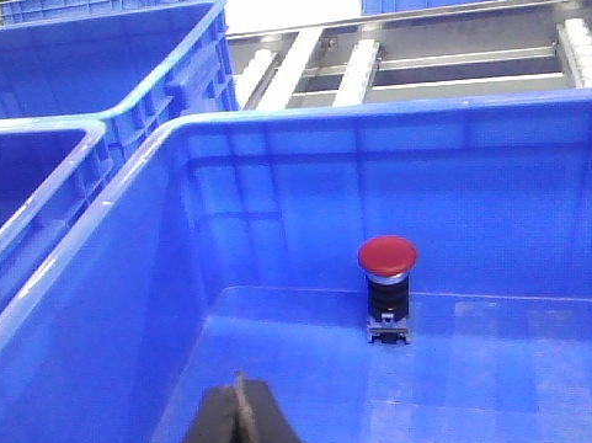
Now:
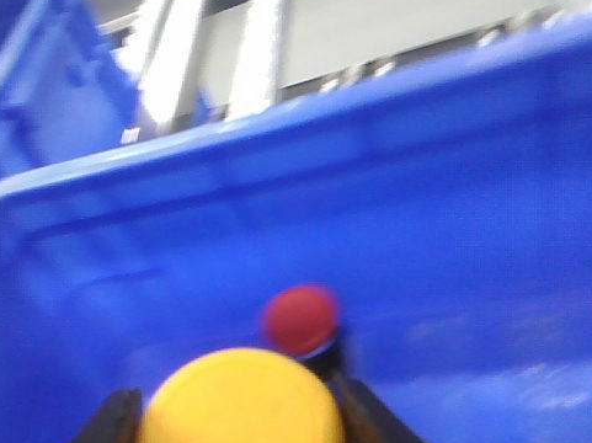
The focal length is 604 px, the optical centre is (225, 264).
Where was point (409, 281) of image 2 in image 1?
[463, 262]
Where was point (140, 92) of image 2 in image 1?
hidden
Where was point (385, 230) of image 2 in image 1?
[459, 212]
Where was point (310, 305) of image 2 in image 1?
[396, 249]
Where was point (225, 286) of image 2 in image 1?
[322, 238]
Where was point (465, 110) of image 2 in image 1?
[540, 126]
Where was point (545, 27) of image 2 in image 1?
out of view
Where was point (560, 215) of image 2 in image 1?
[586, 225]
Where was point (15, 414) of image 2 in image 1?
[157, 279]
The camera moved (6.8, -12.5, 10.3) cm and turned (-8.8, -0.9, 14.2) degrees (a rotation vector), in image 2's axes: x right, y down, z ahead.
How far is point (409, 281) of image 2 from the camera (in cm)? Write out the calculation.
Same point in image 1: (463, 262)
Lens distortion: small
Corrected for the turn = (463, 262) rotated by (8.8, 0.9, -14.2) degrees = (459, 108)
Shift in y = 108 - 281 = -173 px
Pixels from centre = 108 - 264 = -156 px
Depth = (focal length * move down - pixels from centre * move ahead) / shift = (604 * (-12.5) - (-156) * 10.3) / (-173) = (-7550 - (-1606.8)) / (-173) = -5943.2 / (-173) = 34.4 cm
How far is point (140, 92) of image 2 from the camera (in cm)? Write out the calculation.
Same point in image 1: hidden, so can't triangulate
Depth ≈ 66.3 cm
